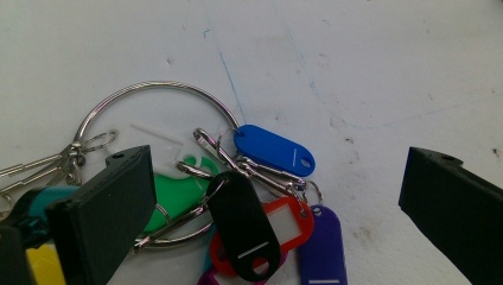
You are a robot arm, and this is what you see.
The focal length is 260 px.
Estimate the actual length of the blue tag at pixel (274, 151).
About 4.6 cm, I think.
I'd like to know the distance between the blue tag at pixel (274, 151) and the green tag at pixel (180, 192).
Looks like 5.2 cm.
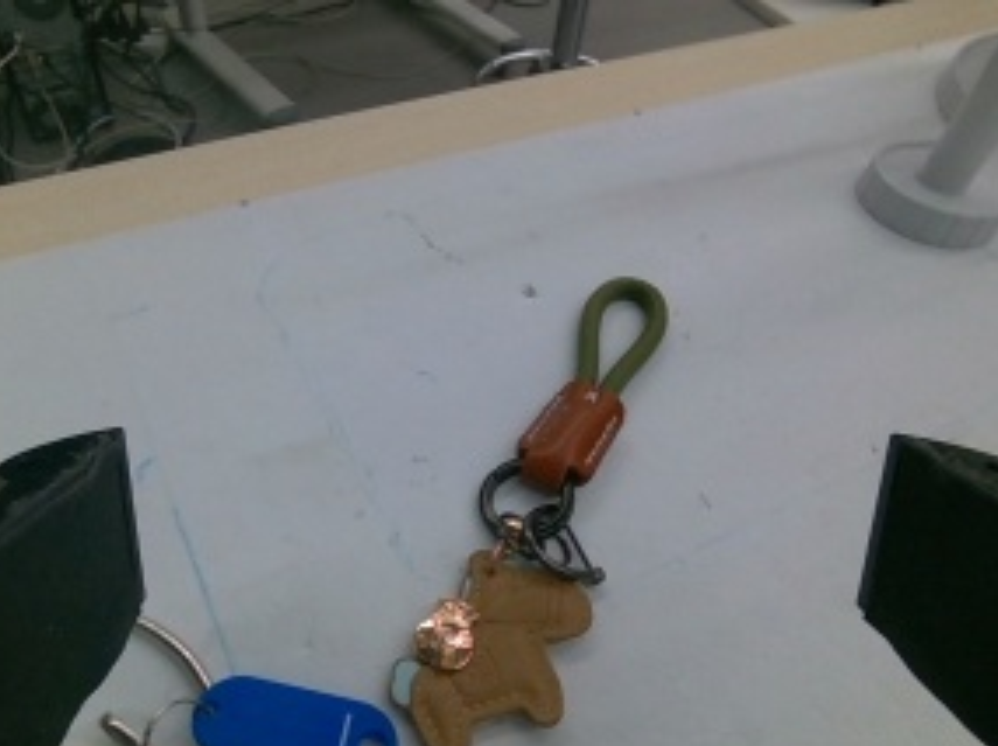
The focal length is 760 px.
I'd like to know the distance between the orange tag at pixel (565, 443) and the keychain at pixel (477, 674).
Looks like 7.2 cm.
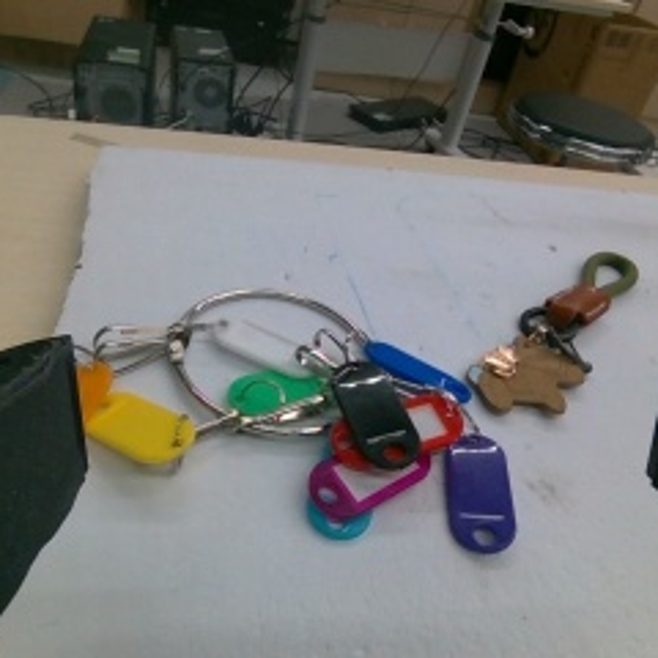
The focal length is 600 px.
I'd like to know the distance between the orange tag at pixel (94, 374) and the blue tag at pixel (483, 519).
Looks like 14.1 cm.
